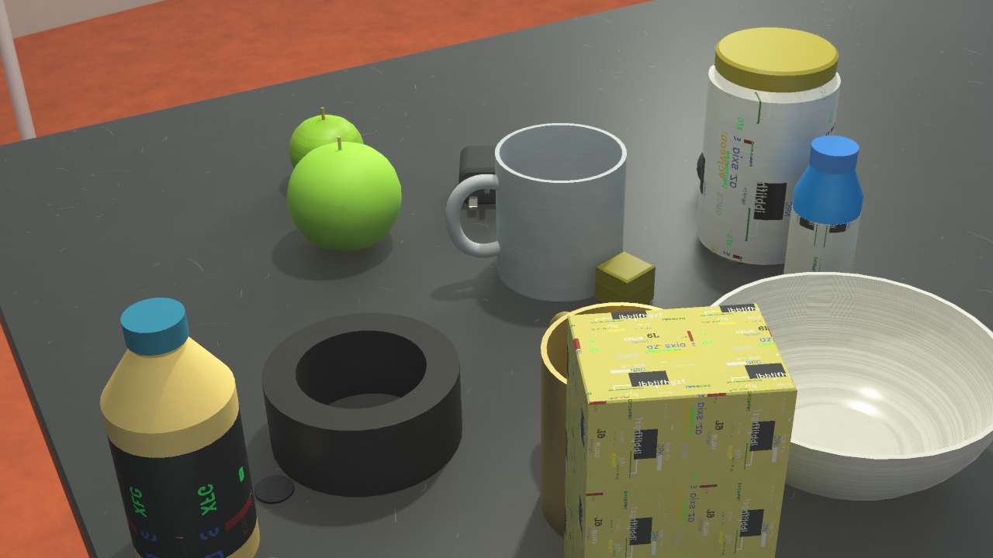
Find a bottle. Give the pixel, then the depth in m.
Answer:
(825, 209), 0.819 m

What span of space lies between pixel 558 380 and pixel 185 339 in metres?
0.182

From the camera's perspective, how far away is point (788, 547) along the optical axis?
0.673 metres

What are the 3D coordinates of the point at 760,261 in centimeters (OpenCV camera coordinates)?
(18.7, -1.2, 89.9)

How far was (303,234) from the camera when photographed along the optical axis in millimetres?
918

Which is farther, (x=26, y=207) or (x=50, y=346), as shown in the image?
(x=26, y=207)

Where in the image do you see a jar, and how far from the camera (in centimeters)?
(762, 138), 84.8 centimeters

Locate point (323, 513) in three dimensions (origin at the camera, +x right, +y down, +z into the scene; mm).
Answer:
(-96, 130, 702)

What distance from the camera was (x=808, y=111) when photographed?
83.9 centimetres

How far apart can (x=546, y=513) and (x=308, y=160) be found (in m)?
0.343

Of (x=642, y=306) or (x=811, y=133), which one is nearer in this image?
(x=642, y=306)

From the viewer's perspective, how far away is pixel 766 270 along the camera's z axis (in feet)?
2.970

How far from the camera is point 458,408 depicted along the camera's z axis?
736mm

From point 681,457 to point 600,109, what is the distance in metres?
0.635

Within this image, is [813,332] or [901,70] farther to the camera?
[901,70]

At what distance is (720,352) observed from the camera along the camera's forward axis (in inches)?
21.76

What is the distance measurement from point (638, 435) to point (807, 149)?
385mm

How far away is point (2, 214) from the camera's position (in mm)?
995

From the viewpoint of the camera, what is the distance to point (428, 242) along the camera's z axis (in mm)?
946
